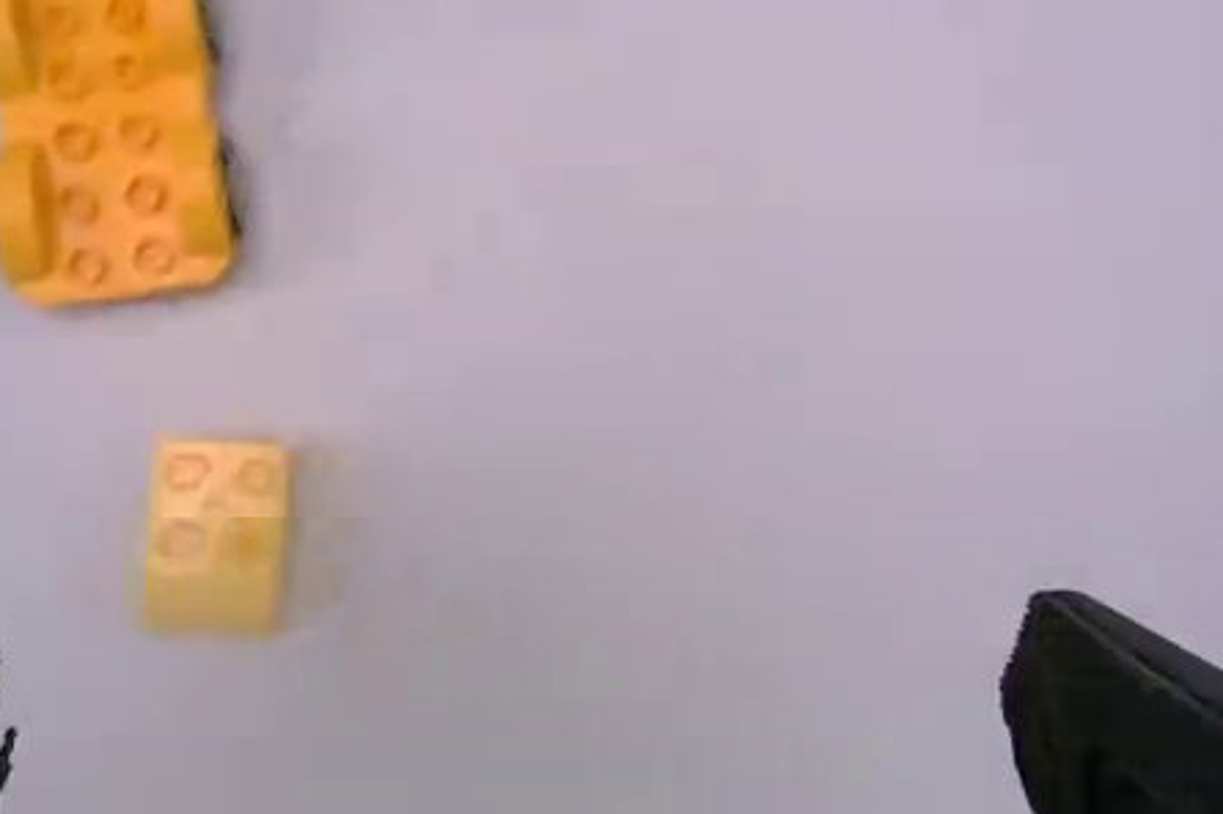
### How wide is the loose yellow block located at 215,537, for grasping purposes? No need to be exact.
33mm

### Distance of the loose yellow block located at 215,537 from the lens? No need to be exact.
253mm

